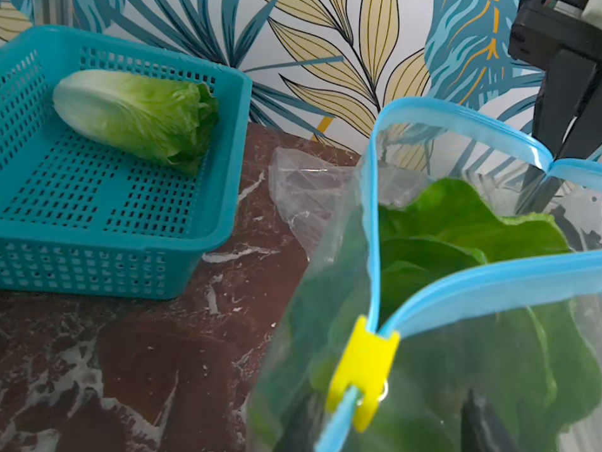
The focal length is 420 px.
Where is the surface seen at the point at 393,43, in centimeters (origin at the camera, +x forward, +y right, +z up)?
(67.2, 15.6, 28.7)

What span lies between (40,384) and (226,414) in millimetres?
142

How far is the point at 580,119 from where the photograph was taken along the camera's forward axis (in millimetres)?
177

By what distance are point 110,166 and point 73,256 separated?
0.704ft

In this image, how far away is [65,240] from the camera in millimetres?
366

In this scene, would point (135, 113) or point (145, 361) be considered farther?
point (135, 113)

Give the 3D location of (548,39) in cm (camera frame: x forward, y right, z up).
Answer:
(18.2, 12.3, 8.6)

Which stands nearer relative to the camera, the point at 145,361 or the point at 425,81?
the point at 145,361

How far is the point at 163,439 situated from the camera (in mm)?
384

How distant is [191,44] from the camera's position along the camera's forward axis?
2.414 ft

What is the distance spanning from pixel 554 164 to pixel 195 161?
0.485m

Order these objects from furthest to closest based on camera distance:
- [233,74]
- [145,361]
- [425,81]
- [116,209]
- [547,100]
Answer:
1. [425,81]
2. [233,74]
3. [116,209]
4. [145,361]
5. [547,100]

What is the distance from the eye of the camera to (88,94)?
55.8 cm

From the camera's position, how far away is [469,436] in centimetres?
8.3

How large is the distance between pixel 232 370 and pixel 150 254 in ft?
0.407

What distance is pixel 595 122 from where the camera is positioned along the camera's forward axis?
6.82 inches

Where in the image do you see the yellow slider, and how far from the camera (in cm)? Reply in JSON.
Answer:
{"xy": [362, 370], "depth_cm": 8.5}

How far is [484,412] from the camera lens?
8.3cm
